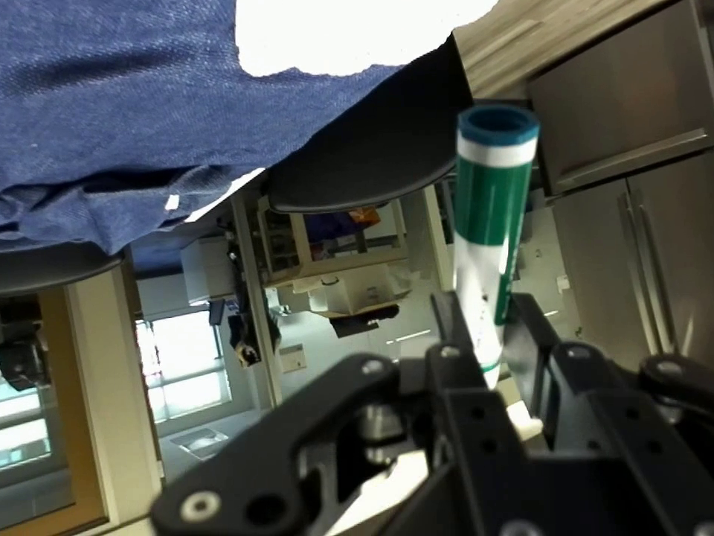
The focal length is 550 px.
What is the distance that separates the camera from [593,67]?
9.078 feet

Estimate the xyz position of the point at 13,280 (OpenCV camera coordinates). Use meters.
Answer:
(-0.772, 0.028, 1.268)

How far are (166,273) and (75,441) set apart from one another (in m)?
2.775

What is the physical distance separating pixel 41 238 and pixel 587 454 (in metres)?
0.946

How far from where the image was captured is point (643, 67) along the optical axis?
2536mm

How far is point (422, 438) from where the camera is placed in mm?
124

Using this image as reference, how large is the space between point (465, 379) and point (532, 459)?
27 millimetres

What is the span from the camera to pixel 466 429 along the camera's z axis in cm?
9.2

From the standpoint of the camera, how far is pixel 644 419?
9.4 cm

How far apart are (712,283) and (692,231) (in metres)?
0.258

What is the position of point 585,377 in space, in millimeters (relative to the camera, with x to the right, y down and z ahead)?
(49, 24, 116)

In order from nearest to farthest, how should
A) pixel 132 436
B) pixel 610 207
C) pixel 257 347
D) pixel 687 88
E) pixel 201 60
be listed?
1. pixel 201 60
2. pixel 687 88
3. pixel 610 207
4. pixel 132 436
5. pixel 257 347

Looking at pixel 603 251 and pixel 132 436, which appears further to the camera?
pixel 132 436

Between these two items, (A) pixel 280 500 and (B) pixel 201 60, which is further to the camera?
(B) pixel 201 60

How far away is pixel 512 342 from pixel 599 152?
300.7cm

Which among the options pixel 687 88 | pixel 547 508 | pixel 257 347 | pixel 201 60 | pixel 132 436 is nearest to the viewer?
pixel 547 508

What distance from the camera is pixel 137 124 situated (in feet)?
1.942

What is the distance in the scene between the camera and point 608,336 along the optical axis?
9.978ft

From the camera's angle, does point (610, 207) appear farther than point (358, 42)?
Yes

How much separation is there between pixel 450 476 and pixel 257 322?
172.18 inches

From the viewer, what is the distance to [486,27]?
2.365 metres

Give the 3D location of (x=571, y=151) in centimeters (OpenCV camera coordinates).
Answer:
(118.7, -64.4, 297.2)

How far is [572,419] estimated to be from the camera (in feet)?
0.353
